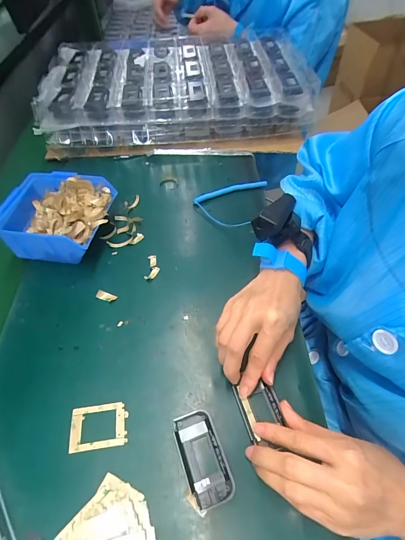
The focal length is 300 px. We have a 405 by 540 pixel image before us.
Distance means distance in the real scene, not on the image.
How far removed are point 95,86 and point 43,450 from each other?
23.39 inches

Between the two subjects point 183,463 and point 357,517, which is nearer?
point 357,517

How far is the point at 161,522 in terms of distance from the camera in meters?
0.253

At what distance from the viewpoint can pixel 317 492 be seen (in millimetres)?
226

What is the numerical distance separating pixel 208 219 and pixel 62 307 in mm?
246

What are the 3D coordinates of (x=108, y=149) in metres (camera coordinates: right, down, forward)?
(-0.181, -0.230, 0.579)

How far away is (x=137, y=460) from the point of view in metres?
0.281

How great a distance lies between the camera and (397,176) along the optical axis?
0.268 m

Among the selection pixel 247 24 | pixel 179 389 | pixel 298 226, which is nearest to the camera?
pixel 179 389

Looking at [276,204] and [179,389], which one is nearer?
[179,389]

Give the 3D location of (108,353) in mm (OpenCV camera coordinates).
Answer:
(-106, 95, 343)

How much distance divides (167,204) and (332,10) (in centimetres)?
65.4

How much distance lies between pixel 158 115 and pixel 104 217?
24.3 cm

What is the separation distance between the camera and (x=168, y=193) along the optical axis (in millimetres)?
529

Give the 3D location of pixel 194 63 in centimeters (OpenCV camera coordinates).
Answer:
(-1.7, -43.9, 64.2)

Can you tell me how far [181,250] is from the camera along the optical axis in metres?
0.435

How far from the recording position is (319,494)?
0.742ft

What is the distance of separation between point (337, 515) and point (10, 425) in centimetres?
30.3

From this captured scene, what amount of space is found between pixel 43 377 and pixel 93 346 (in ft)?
0.191

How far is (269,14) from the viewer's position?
2.357 feet

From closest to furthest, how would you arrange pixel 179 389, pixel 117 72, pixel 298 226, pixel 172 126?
1. pixel 179 389
2. pixel 298 226
3. pixel 172 126
4. pixel 117 72

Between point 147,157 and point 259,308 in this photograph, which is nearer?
point 259,308

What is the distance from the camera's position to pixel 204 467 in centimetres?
27.3
